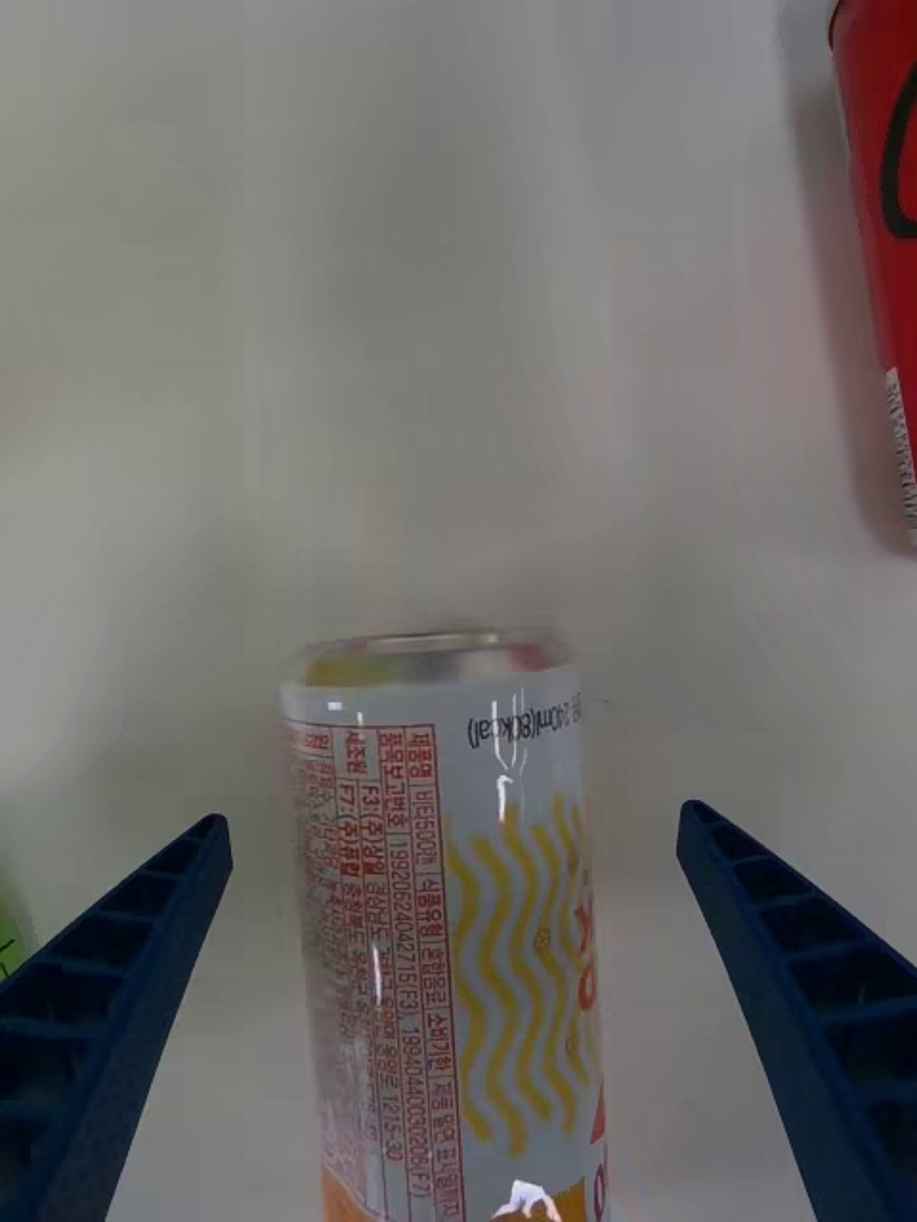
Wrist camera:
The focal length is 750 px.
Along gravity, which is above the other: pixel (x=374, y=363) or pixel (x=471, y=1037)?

Pixel (x=471, y=1037)

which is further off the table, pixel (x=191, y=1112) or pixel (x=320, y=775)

Pixel (x=320, y=775)

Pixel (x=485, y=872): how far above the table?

5.1 centimetres

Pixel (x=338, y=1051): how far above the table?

4.7 centimetres

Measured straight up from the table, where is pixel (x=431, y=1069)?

5.2 centimetres

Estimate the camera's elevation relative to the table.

16.0 centimetres

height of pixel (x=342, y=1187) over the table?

4.4 centimetres

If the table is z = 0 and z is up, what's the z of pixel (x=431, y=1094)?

5.2 centimetres

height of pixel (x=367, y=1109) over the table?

5.0 centimetres

